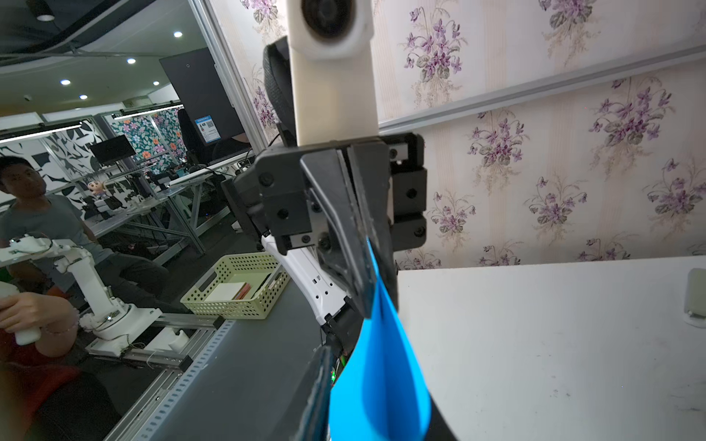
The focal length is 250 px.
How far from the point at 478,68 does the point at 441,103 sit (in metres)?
0.09

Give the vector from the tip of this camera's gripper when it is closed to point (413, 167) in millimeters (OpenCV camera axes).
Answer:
(35, -81, 59)

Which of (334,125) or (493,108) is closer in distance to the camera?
(334,125)

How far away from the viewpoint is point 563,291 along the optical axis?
1.754 ft

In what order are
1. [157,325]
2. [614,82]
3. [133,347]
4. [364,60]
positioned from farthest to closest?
[157,325], [133,347], [614,82], [364,60]

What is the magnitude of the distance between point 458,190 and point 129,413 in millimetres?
937

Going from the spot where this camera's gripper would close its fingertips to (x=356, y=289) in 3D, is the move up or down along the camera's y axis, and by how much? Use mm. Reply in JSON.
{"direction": "up", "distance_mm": 27}

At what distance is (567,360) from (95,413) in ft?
3.68

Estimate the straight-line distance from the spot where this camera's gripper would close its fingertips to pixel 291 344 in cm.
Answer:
59.2

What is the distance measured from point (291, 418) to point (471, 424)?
459mm

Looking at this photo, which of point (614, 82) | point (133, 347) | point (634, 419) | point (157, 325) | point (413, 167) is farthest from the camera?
point (157, 325)

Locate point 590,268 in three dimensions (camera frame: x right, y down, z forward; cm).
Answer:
(53.6, 10.4, 56.4)

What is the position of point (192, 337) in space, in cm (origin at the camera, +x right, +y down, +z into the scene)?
(-48.6, 32.9, 73.6)

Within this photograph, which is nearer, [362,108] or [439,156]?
[362,108]

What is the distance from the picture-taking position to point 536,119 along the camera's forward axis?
0.52m

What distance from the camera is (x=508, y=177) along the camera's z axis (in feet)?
1.93

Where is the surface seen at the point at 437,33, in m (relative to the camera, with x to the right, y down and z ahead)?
(0.162, -0.343, 0.489)

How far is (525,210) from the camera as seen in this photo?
0.61 metres

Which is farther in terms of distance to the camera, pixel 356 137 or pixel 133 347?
pixel 133 347

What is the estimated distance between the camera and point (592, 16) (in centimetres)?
42.9

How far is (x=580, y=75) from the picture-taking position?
45.1cm

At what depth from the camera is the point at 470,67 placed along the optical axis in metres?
0.50

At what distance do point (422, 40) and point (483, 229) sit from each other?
0.45 metres

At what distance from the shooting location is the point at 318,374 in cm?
8.0

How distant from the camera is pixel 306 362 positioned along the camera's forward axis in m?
0.56

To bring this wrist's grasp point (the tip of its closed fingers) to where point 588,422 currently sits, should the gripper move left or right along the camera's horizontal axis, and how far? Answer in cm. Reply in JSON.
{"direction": "right", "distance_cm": 33.6}

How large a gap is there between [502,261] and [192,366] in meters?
0.87
